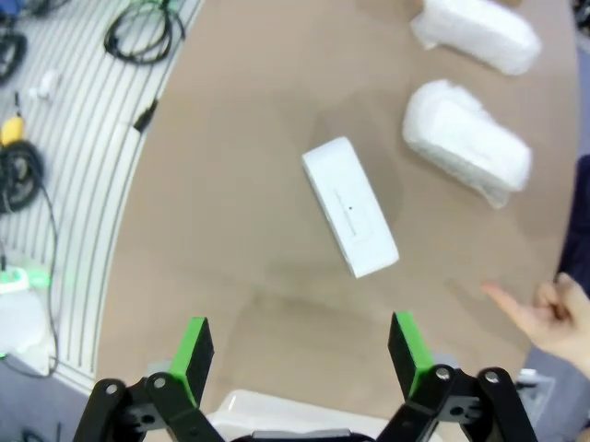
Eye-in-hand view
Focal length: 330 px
**Which sits in front relative to the camera, the surface at column 554, row 416 or the bare smooth white clock seen at column 349, row 204?**
It's the bare smooth white clock seen at column 349, row 204.

**I want to know how far the surface at column 545, row 207 is from the camera. Give it in cm.**
38.6 centimetres.

**Measured from the camera, is the surface at column 137, row 80 farther than the surface at column 313, row 129?**
Yes.

**Checking: how far is the surface at column 418, row 47 from my camera right now? Give it in cm.**
The surface at column 418, row 47 sits about 38.1 centimetres away.

**Give me the range from the camera to the surface at column 393, row 60. Give it in cm.**
It's roughly 38.1 centimetres from the lens.

**Let me know the depth of the surface at column 517, row 234. Give it in cm.**
Around 38.7 centimetres.

